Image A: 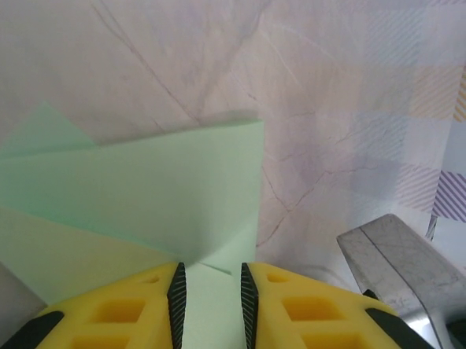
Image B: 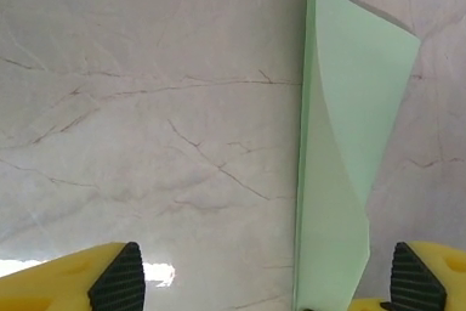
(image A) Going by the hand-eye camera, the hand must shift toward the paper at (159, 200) up.
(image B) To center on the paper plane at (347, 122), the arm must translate right.
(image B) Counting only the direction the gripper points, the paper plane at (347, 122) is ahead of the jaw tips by thirteen centimetres.
